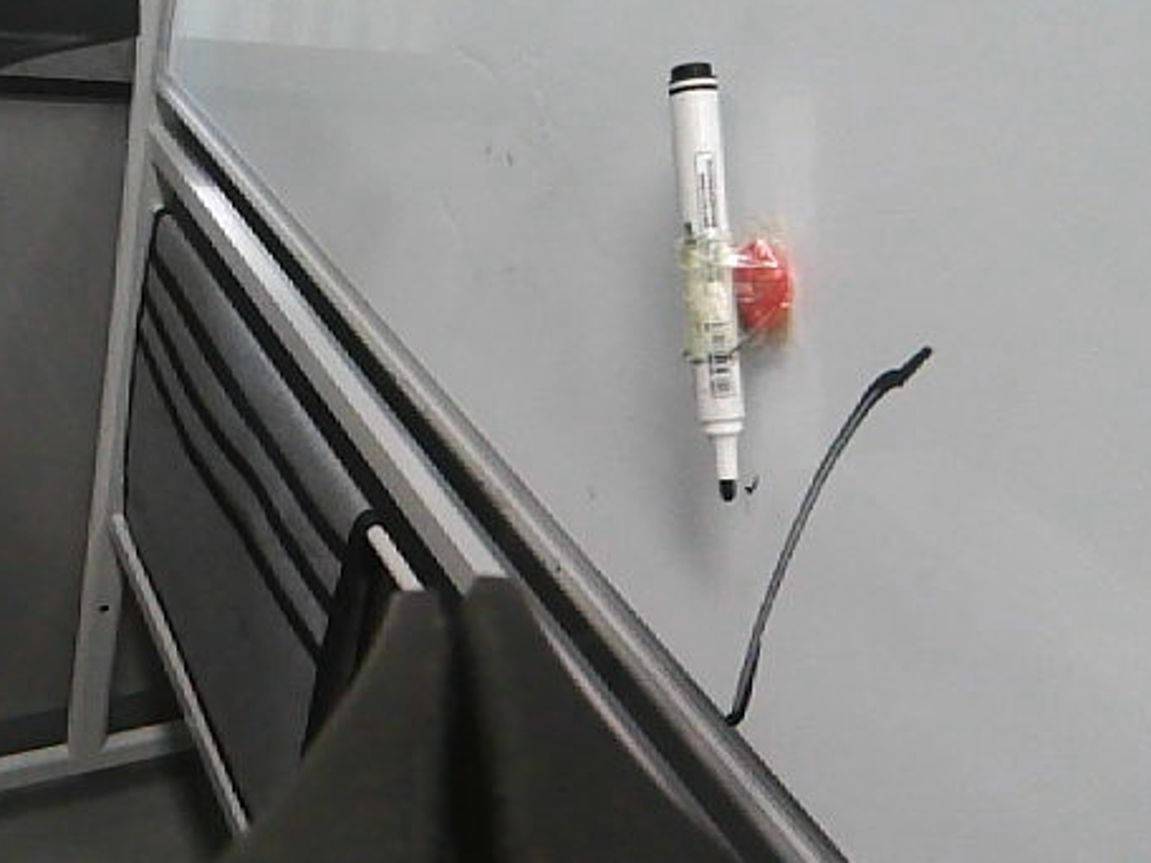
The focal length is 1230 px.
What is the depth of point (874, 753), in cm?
36.7
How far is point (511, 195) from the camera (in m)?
0.523
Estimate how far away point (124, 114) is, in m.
1.029
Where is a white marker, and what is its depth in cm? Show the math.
Location: (695, 97)
Opposite edges: (693, 63), (724, 499)
Apparent span = sqrt((724 - 693)^2 + (499 - 63)^2) = 437 px
Physical span ≈ 13.8 cm
Depth = focal length * physical span / apparent span = 1230 * 13.8 / 437 = 38.8 cm
